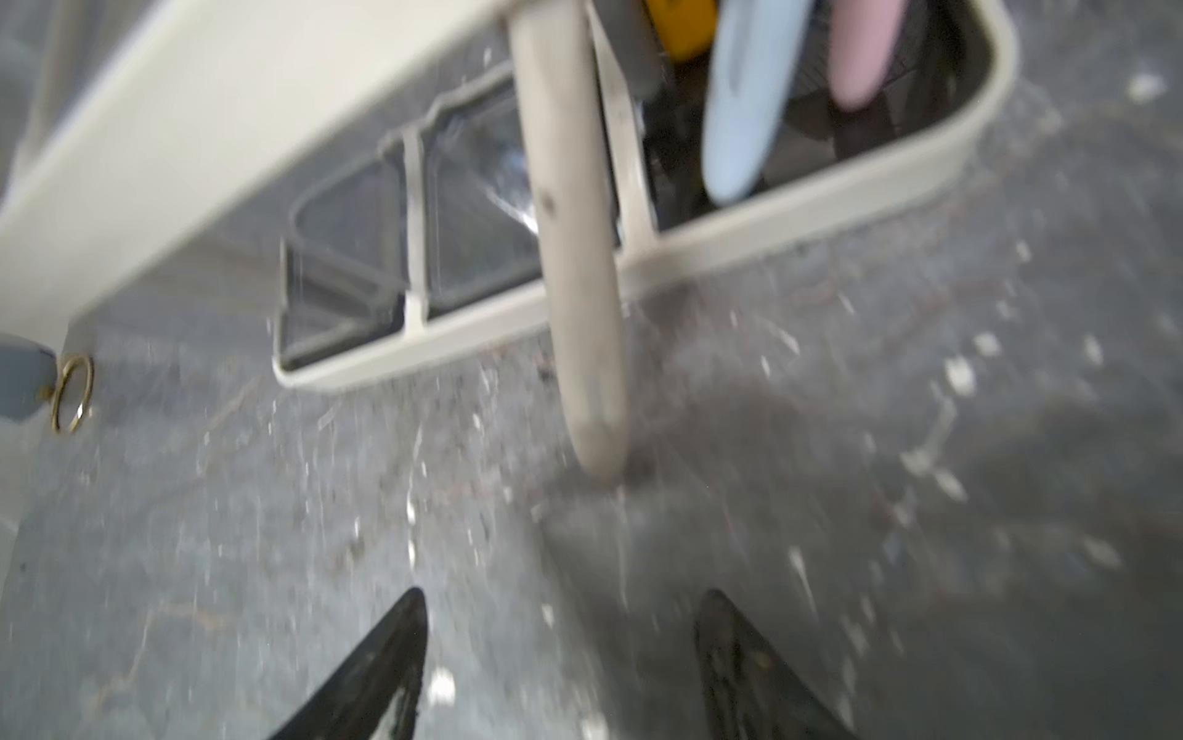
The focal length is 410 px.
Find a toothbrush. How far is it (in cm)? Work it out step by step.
Pixel: (761, 26)
Edges: (707, 89), (784, 107)
Size in the image = sqrt((784 - 707)**2 + (107 - 89)**2) = 79 px
Physical size ~ 1.5 cm
Depth = focal length * physical size / size in the image = 410 * 1.5 / 79 = 7.8 cm
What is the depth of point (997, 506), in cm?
7.9
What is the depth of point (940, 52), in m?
0.084
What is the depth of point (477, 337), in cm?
13.6
